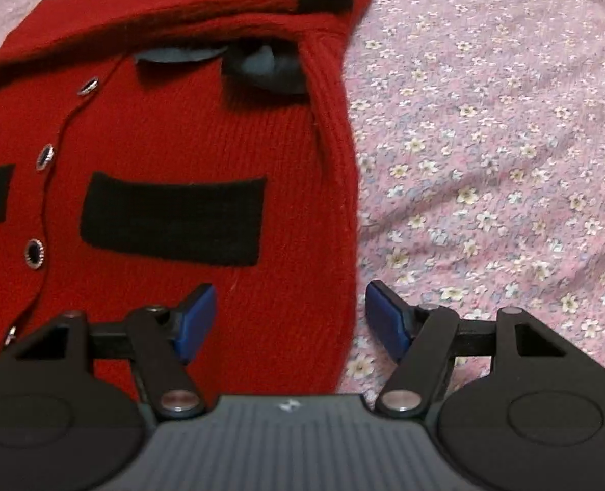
- depth at point 484,35: 241 millimeters.
- point 202,196 → point 279,63 length: 106 millimeters.
- depth to point 279,63: 227 millimeters.
- point 202,196/point 305,13 farther from lens: Point 305,13.
- point 45,34 depth from viewpoint: 273 millimeters.
- point 336,319 z-depth: 168 millimeters.
